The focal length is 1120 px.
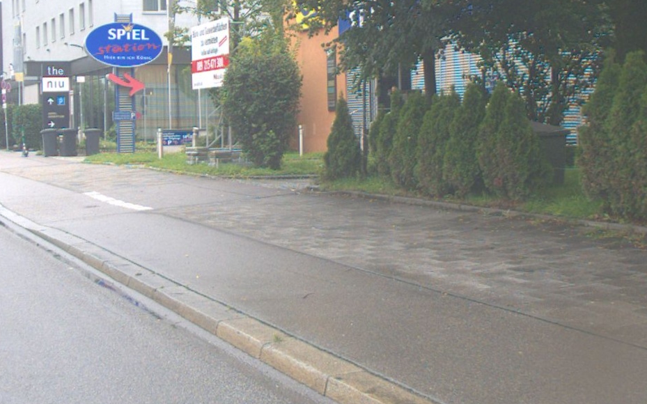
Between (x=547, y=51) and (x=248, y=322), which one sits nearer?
(x=248, y=322)

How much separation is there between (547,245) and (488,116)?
3.25 meters

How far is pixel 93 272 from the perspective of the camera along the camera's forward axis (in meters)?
12.2

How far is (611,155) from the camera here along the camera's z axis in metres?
12.0

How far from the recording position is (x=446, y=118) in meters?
15.3

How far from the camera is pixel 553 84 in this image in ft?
74.0

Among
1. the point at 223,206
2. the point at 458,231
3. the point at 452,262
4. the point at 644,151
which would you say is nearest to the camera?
the point at 452,262

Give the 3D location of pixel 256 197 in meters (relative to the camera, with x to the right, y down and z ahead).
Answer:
(-1.13, -0.07, 19.07)

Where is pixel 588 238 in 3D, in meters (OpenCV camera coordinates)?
(2.60, 0.34, 11.42)

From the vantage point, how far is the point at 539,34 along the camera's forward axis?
19.2m

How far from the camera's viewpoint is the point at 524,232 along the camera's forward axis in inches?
487

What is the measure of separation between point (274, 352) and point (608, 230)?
5.42 metres

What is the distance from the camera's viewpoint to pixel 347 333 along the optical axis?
25.4 feet

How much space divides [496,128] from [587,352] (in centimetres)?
727

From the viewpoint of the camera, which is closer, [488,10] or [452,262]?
[452,262]

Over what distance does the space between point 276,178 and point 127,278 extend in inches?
489

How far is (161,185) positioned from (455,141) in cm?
973

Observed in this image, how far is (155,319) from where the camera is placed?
354 inches

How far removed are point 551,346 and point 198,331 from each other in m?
2.75

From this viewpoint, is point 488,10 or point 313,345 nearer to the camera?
point 313,345

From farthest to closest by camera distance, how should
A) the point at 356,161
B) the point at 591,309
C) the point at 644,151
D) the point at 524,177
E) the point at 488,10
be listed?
1. the point at 488,10
2. the point at 356,161
3. the point at 524,177
4. the point at 644,151
5. the point at 591,309

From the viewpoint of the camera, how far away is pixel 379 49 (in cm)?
1840

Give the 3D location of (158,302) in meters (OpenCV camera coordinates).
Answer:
(-1.46, 0.85, 9.91)
